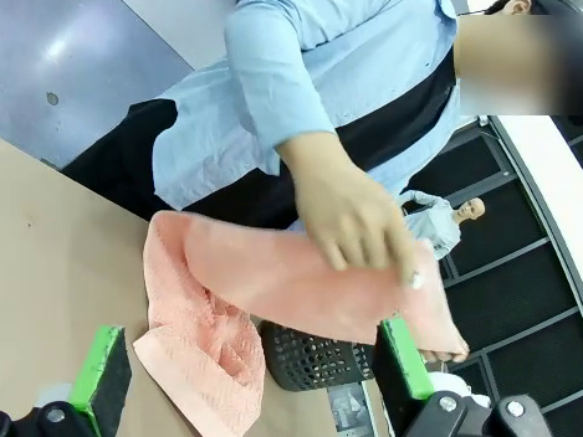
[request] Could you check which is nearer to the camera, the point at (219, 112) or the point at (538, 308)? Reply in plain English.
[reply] The point at (219, 112), I think.
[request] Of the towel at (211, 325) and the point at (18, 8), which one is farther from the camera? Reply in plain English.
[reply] The point at (18, 8) is more distant.
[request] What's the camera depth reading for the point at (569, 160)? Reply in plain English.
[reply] I'd estimate 4.62 metres.
